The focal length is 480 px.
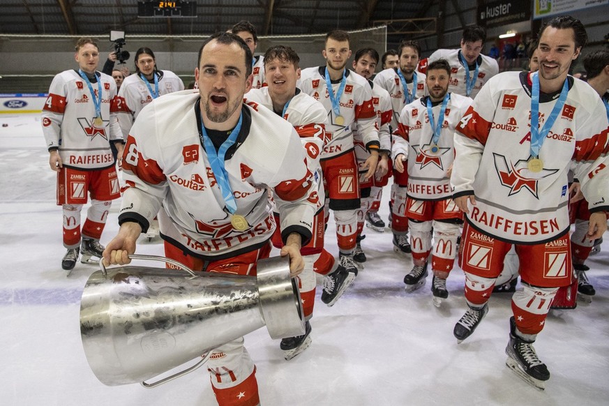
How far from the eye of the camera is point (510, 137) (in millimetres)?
2324

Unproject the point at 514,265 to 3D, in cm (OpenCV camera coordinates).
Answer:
(154, 46, 356)

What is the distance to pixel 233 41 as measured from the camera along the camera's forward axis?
1.76m

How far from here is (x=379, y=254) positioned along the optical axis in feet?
14.6

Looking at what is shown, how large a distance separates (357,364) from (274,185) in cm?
123

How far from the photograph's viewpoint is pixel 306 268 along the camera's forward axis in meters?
2.74

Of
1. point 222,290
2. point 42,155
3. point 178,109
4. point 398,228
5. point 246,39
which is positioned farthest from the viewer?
point 42,155

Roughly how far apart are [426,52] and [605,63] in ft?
67.8

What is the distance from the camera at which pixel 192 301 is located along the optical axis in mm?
1483

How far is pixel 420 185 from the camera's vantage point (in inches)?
140

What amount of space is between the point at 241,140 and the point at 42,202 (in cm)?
517

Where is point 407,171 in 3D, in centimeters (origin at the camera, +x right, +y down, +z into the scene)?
(93, -29, 440)

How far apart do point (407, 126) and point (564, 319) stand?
1706 millimetres

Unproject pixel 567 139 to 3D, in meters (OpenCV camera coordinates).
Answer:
(1.21, -0.29, 2.23)

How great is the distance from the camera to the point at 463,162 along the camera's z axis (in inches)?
96.4

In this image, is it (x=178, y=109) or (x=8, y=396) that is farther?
(x=8, y=396)

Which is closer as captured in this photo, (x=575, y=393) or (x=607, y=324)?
(x=575, y=393)

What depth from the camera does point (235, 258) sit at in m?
1.98

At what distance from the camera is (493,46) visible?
56.3 ft

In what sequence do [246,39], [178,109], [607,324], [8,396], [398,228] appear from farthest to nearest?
[398,228] → [246,39] → [607,324] → [8,396] → [178,109]

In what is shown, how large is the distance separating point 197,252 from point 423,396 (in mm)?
1270

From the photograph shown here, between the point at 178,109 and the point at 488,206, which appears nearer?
the point at 178,109

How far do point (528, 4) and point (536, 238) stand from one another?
1462cm
